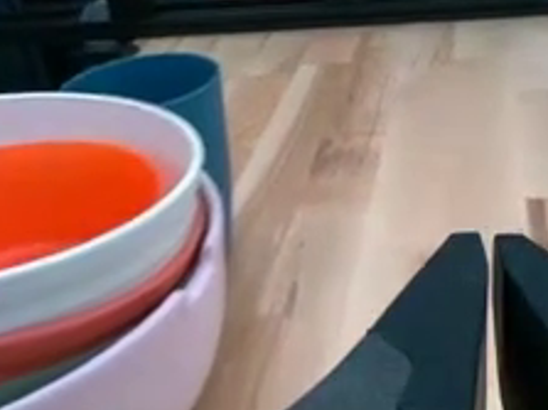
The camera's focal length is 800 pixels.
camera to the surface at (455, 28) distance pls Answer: 708 millimetres
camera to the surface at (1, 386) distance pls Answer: 234 millimetres
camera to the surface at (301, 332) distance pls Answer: 377 millimetres
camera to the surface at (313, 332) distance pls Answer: 376 millimetres
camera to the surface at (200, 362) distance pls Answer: 288 millimetres
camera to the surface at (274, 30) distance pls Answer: 776 millimetres
